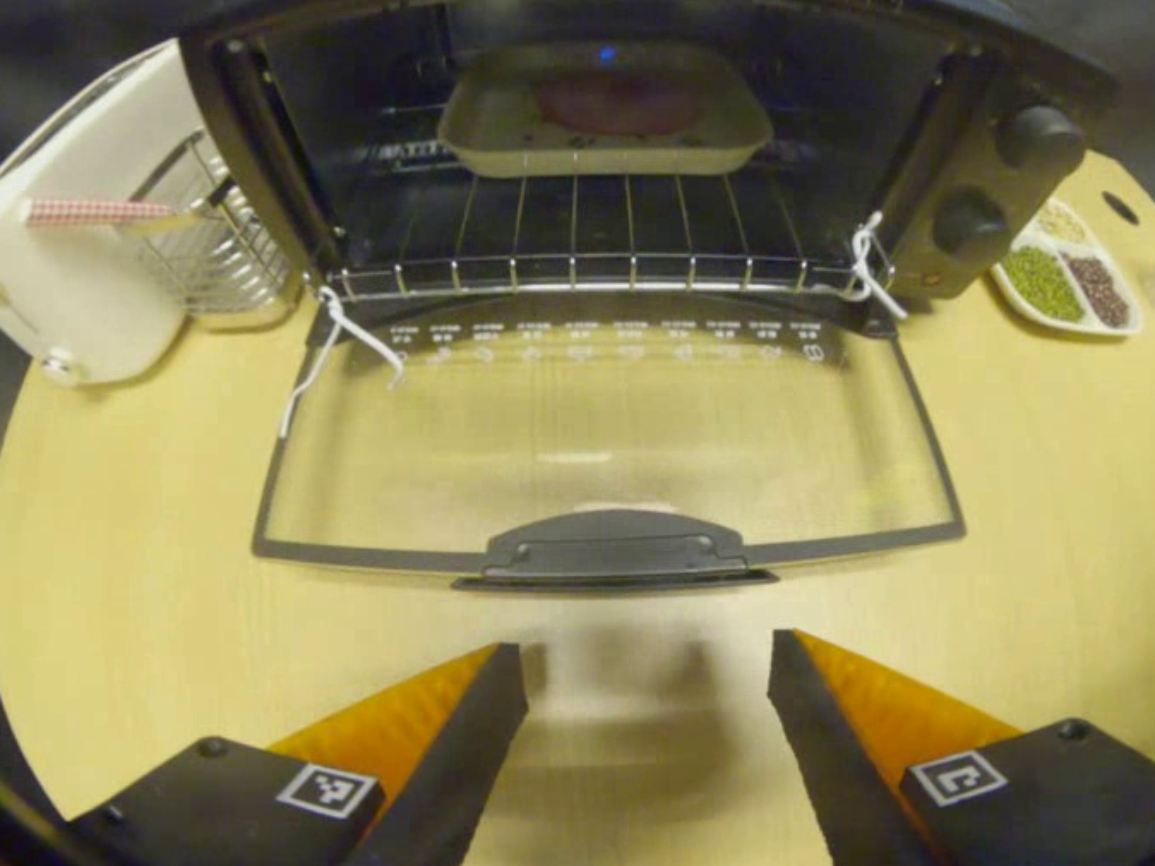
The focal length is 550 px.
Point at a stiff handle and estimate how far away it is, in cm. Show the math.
Location: (617, 546)
Opposite edges: (487, 548), (746, 548)
Apparent size = 746 − 487 = 259 px
Actual size ≈ 9.6 cm
Depth = focal length × actual size / apparent size = 550 × 9.6 / 259 = 20.4 cm
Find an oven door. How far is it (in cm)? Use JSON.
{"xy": [609, 446], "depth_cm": 23.6}
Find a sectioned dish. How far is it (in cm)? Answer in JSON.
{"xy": [1068, 276], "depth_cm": 29.2}
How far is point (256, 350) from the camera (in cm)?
25.7
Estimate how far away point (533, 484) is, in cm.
22.7
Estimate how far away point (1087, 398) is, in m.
0.26
